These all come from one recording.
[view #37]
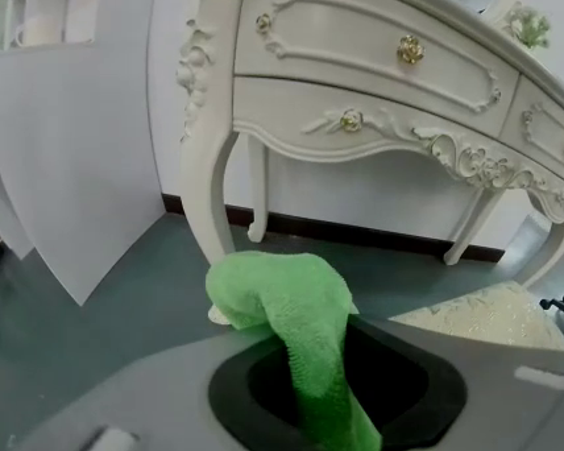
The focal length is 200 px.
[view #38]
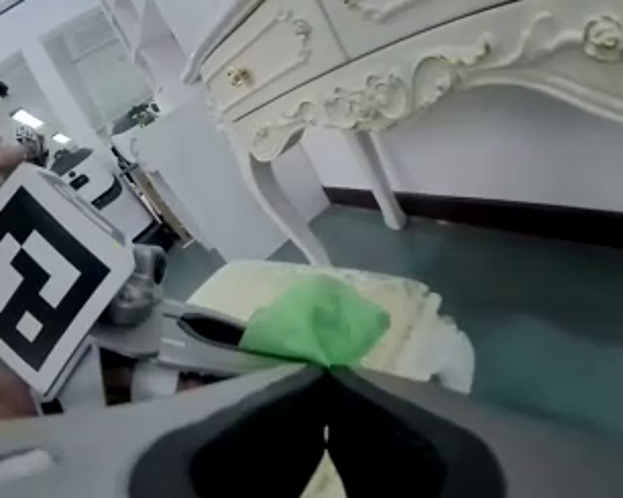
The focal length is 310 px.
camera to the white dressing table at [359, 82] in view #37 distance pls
187 millimetres
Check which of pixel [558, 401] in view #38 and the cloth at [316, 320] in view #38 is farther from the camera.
Pixel [558, 401] in view #38
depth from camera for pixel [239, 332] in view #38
203 millimetres
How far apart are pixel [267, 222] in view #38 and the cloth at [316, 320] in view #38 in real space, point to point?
1264 millimetres
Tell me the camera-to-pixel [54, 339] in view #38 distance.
96 millimetres
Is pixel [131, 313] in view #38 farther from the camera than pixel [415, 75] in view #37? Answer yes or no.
No
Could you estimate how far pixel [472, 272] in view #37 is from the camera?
735 millimetres
